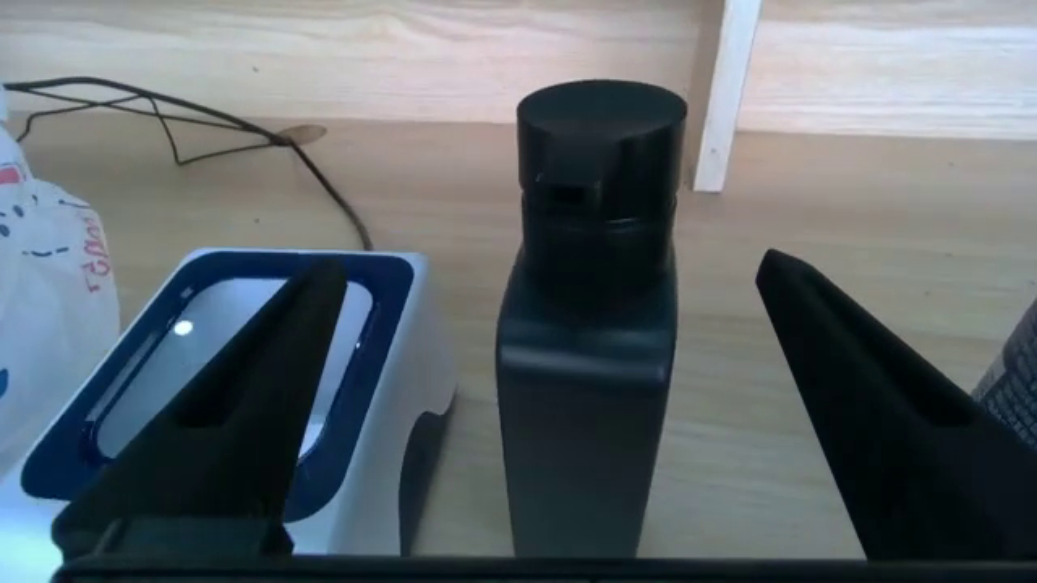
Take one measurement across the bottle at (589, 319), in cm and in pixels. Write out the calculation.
True size ≈ 3.5 cm
Edge pixels: (500, 315), (677, 323)
Size in pixels = √((677 - 500)² + (323 - 315)²) = 177 px
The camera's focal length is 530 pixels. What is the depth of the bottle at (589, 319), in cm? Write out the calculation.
Depth = focal length × true size / size in pixels = 530 × 3.5 / 177 = 10.5 cm
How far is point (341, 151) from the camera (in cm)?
42.0
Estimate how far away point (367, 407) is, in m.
0.140
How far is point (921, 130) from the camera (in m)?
0.377
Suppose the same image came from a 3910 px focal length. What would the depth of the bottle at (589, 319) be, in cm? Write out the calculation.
Depth = focal length × true size / size in pixels = 3910 × 3.5 / 177 = 77.3 cm
